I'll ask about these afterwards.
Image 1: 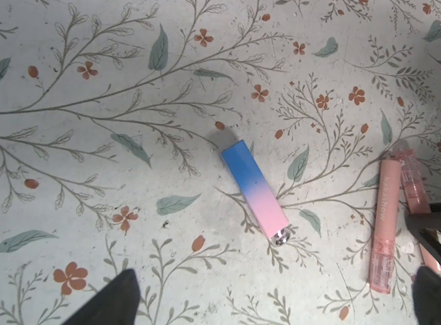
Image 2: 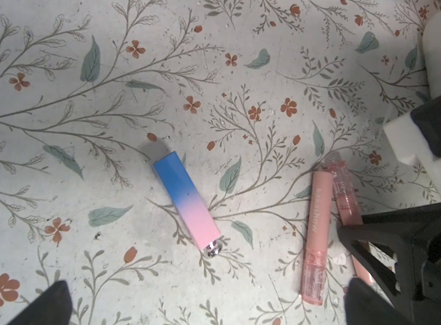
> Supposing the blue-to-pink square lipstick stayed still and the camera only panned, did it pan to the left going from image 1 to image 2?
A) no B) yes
A
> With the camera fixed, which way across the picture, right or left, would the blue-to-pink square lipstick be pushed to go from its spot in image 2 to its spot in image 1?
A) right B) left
A
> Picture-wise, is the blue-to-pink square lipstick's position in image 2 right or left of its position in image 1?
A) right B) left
B
